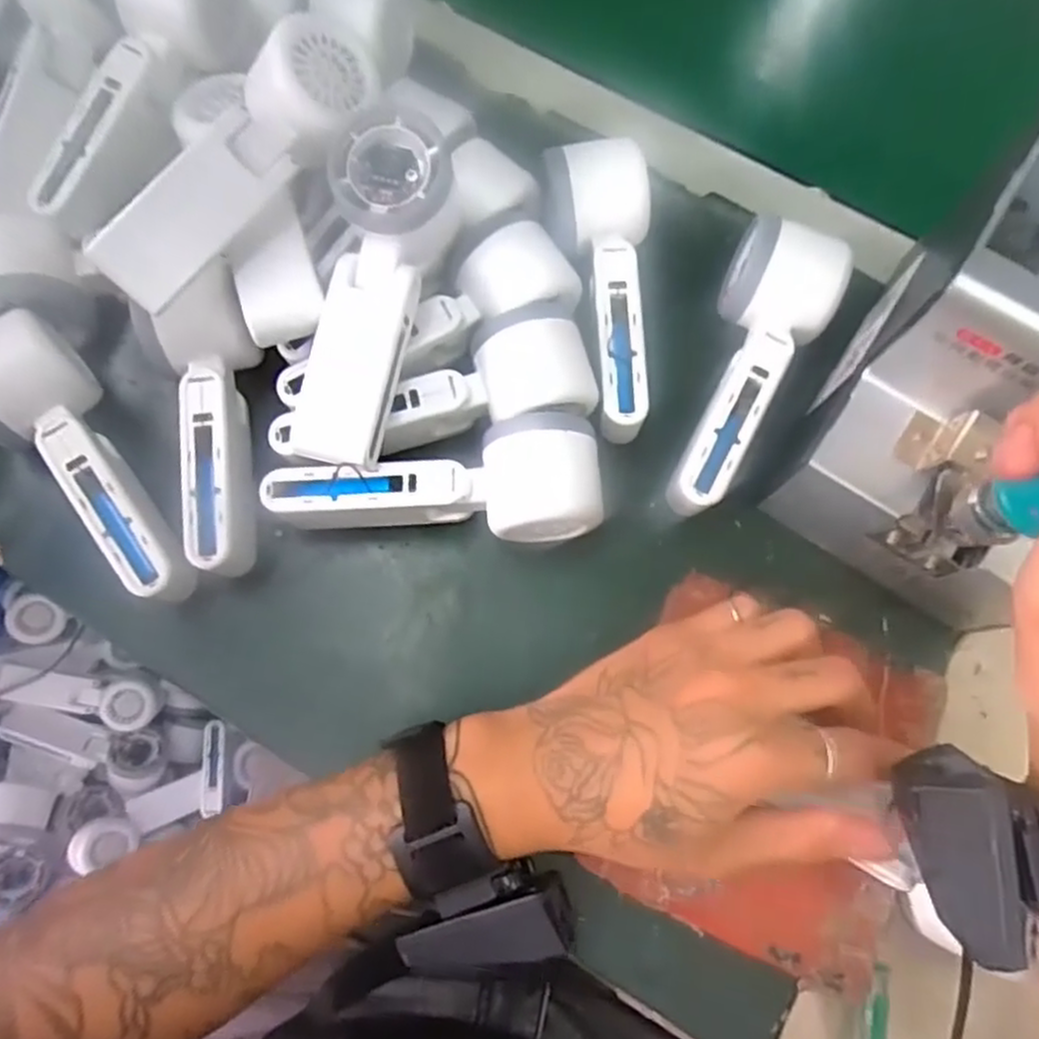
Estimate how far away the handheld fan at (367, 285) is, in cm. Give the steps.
Edge pixels: (409, 105), (357, 470)
Actual size ≈ 18.3 cm
Apparent size = √((409 − 357)² + (470 − 105)²) = 369 px
Focal length ≈ 720 px
Distance = focal length × actual size ÷ apparent size = 720 × 18.3 ÷ 369 = 35.7 cm
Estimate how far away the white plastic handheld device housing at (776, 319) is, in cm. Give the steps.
Edge pixels: (803, 224), (686, 518)
Actual size ≈ 16.2 cm
Apparent size = √((803 − 686)² + (518 − 224)²) = 316 px
Distance = focal length × actual size ÷ apparent size = 720 × 16.2 ÷ 316 = 36.9 cm
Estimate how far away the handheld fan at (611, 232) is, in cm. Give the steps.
Edge pixels: (609, 138), (609, 441)
Actual size ≈ 16.4 cm
Apparent size = 441 − 138 = 303 px
Distance = focal length × actual size ÷ apparent size = 720 × 16.4 ÷ 303 = 39.0 cm
